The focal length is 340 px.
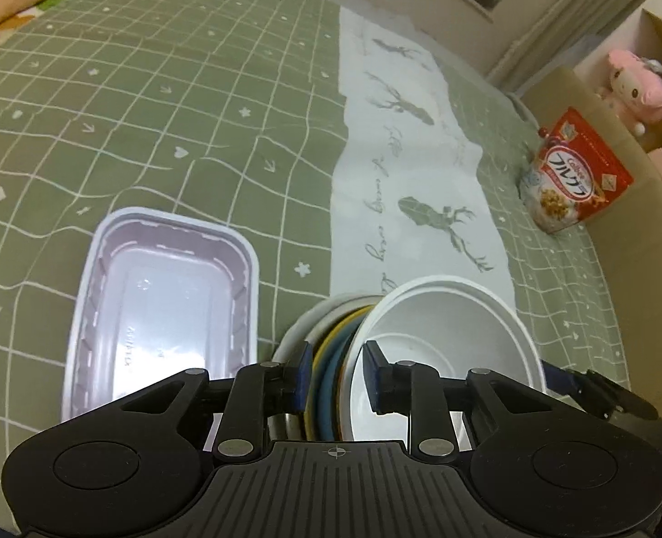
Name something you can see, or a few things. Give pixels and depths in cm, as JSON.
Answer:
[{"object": "green checked cloth", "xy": [151, 102], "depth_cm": 29.7}, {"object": "rectangular plastic tray", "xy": [161, 303], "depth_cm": 21.9}, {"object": "white bowl", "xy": [444, 330], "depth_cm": 21.4}, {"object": "cereal bag", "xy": [572, 171], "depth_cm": 58.3}]

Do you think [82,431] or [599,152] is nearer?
[82,431]

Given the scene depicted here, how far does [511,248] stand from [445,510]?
547 millimetres

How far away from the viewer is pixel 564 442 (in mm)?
52

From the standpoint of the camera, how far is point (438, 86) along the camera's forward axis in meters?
0.704

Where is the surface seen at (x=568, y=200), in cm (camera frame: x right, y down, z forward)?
(50.3, -14.5, 58.8)

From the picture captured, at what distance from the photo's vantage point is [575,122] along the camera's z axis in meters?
0.550

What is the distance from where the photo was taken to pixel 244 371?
96 millimetres

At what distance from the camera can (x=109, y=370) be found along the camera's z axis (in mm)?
182

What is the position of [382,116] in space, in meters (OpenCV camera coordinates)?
(0.081, -0.238, 0.496)

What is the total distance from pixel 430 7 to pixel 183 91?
1964 mm

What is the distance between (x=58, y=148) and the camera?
22.1cm

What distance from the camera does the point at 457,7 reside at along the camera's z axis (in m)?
1.497

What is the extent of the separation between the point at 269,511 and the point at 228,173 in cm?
28.4

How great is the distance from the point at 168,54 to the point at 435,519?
0.491 meters

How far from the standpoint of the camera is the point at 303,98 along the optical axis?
40.6 centimetres

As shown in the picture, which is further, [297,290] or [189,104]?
[189,104]
